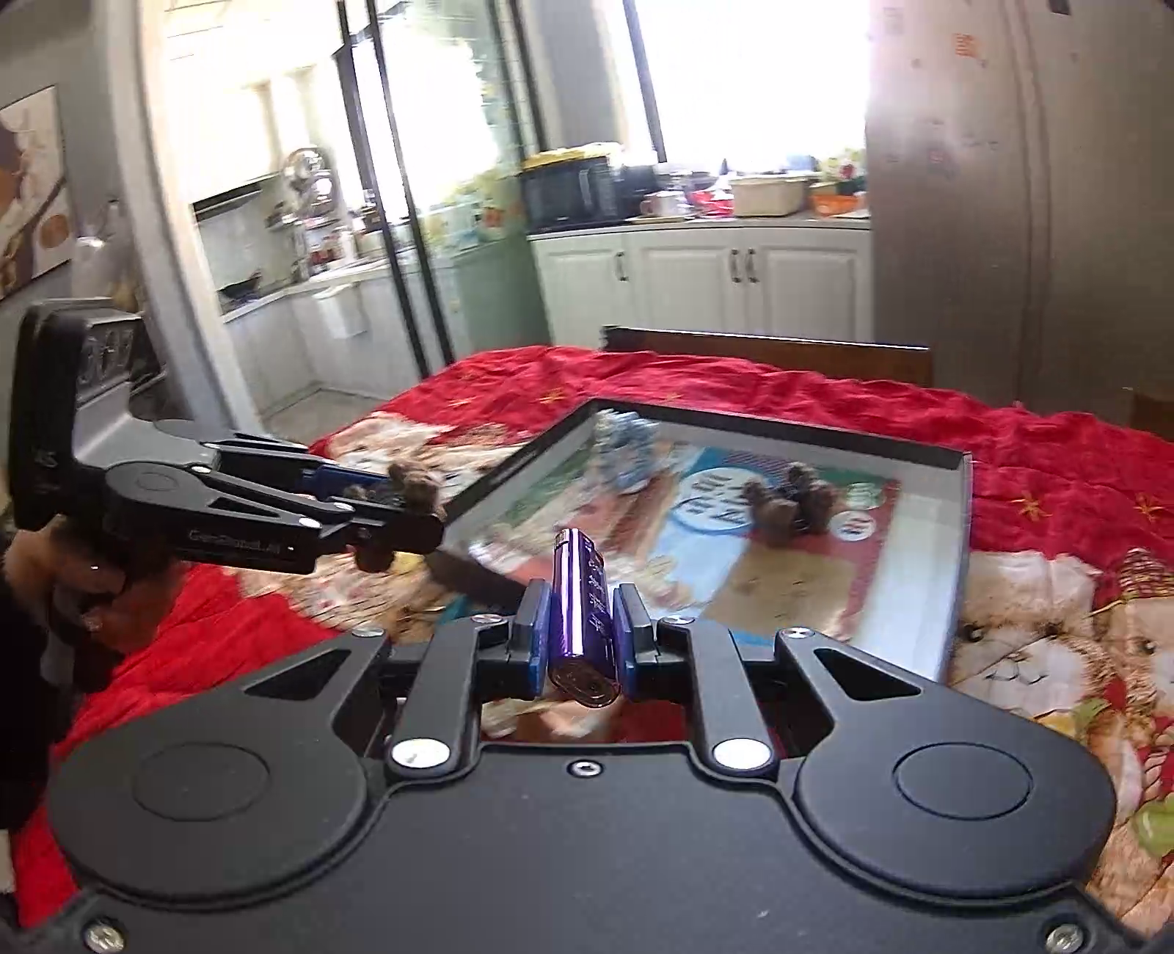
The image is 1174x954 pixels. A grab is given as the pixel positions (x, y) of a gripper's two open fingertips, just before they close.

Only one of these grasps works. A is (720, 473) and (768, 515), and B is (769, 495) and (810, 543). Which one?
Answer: B

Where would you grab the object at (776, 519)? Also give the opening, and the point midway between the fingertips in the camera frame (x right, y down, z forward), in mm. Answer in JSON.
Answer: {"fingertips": [[734, 536], [849, 517]], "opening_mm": 77, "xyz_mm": [131, 40, 323]}

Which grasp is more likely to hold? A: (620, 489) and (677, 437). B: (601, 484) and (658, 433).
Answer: B

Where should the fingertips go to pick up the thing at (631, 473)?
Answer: [[588, 448], [659, 463]]

